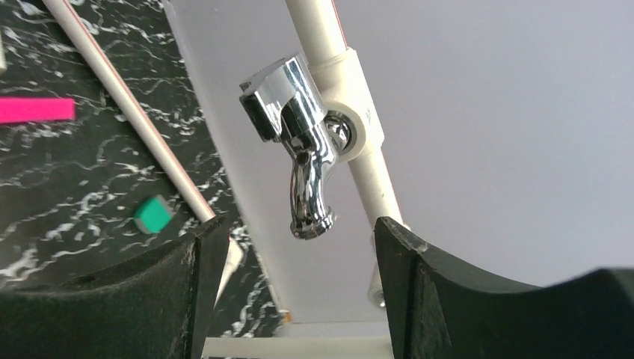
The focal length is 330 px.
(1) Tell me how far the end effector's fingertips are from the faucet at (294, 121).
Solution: 4.6 cm from the fingertips.
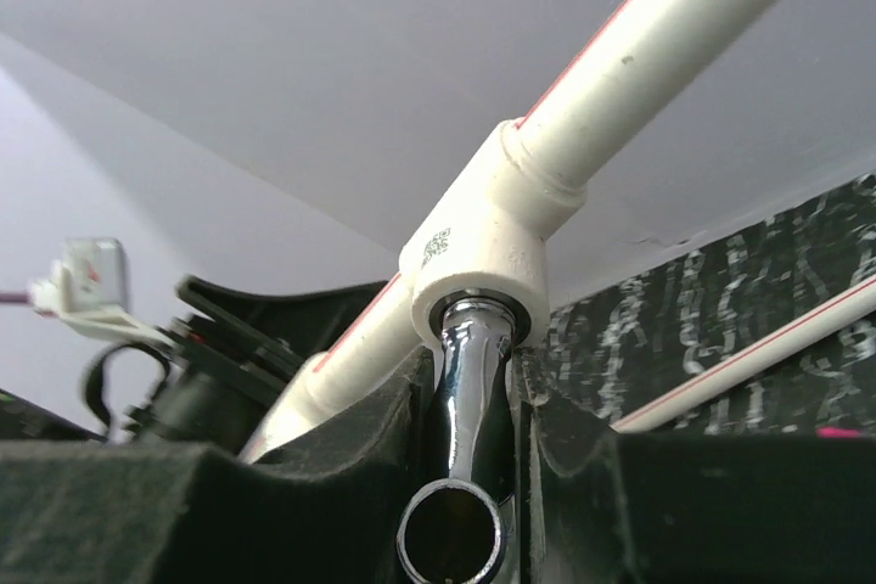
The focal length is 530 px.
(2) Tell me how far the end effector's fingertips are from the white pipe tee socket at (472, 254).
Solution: 3.1 cm from the fingertips.
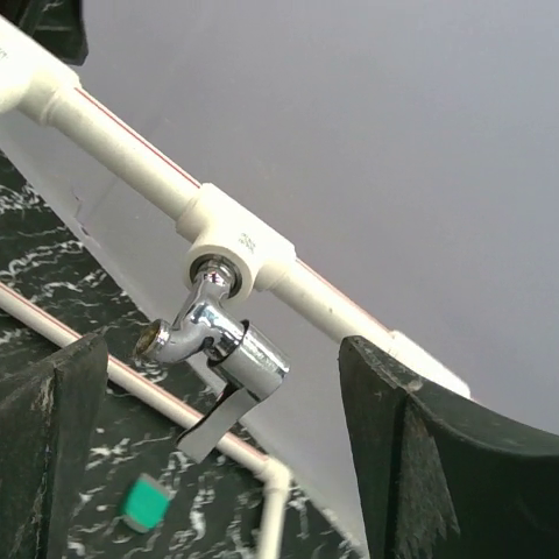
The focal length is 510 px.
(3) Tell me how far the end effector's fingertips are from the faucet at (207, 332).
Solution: 6.9 cm from the fingertips.
